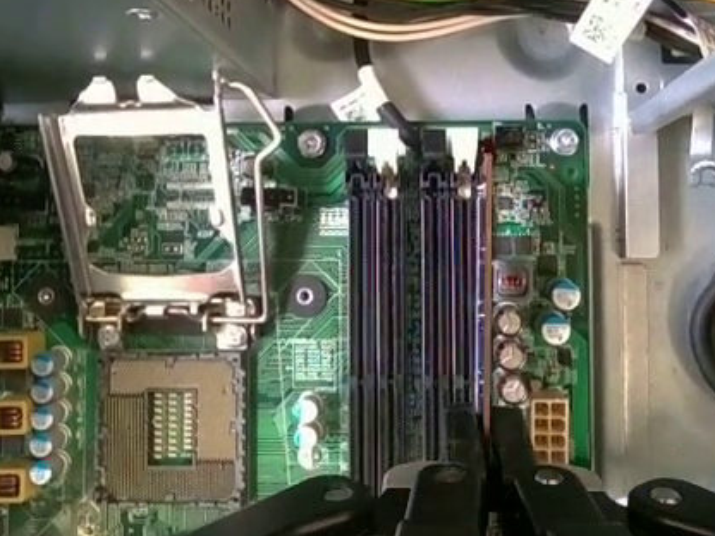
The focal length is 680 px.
**Question:** Would a person facing the camera see the ram at (483,296) to the left of the open processor socket at (160,442)?
A: yes
B: no
**Answer:** A

**Question:** Measured horizontally, which is nearer the right border of the photo: the open processor socket at (160,442) or the ram at (483,296)?
A: the ram
B: the open processor socket
**Answer:** A

